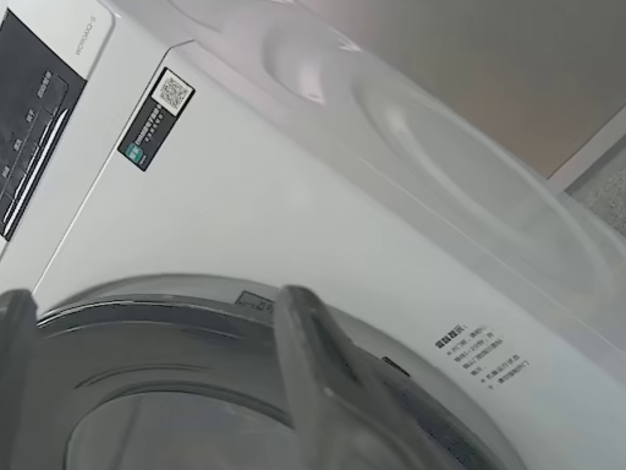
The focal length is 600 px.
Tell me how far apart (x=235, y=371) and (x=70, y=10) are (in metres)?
0.269

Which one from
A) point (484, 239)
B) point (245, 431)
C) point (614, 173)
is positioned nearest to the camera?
point (484, 239)

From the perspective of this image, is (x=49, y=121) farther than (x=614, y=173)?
No

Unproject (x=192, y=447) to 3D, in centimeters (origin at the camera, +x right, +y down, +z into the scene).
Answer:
(-10.7, 19.1, 53.8)

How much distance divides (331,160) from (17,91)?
0.767ft

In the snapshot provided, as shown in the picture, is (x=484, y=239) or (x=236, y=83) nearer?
(x=236, y=83)

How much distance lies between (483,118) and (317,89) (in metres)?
0.848

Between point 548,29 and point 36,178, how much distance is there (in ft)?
3.421

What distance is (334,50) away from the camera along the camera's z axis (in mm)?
633

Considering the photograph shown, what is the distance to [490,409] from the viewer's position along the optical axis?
0.419 meters

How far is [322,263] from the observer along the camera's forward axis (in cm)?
39.9

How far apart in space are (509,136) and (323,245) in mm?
961

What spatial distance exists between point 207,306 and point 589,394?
0.230m

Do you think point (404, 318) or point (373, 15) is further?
point (373, 15)

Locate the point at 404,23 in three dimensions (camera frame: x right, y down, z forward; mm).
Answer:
(168, -404, 1224)

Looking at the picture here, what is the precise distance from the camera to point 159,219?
40.9 cm

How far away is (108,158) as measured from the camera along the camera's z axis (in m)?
0.402

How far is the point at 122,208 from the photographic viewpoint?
1.352 feet

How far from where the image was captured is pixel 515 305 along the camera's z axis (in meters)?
0.394

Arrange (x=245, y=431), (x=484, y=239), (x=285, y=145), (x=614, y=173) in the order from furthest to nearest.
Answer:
(x=614, y=173) → (x=245, y=431) → (x=484, y=239) → (x=285, y=145)

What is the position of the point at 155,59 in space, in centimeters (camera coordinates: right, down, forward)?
(-9.8, -11.2, 37.2)

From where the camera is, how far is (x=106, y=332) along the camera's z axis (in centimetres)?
40.4

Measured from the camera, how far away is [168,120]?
0.382 m
